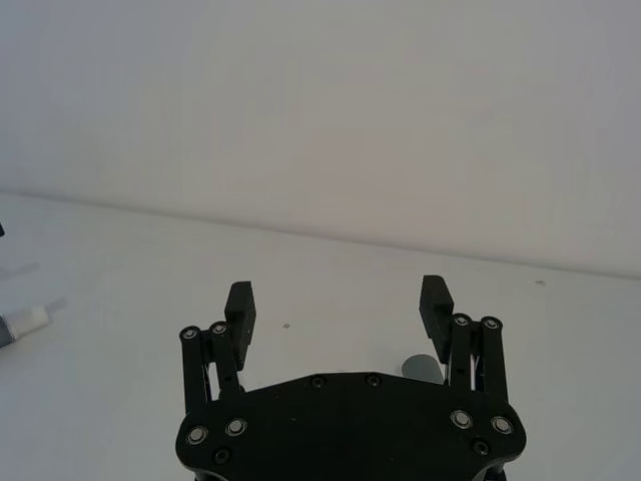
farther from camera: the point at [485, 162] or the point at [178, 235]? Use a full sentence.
For the point at [485, 162] versus the point at [178, 235], the deeper object is the point at [178, 235].
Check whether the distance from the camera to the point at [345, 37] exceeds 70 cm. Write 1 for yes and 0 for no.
0
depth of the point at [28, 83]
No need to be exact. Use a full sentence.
Seen from the camera, the point at [28, 83] lies at a depth of 47 cm.
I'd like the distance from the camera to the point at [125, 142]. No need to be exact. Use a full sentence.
From where the picture was taken, the point at [125, 142] is about 48 cm away.
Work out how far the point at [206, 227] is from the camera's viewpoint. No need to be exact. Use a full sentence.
Measured from the camera, the point at [206, 227] is 48 cm away.
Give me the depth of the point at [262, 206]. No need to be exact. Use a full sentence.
Seen from the camera, the point at [262, 206] lies at a depth of 47 cm.
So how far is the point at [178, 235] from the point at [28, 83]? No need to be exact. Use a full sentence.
The distance separating the point at [178, 235] and the point at [28, 83] is roughly 26 cm.
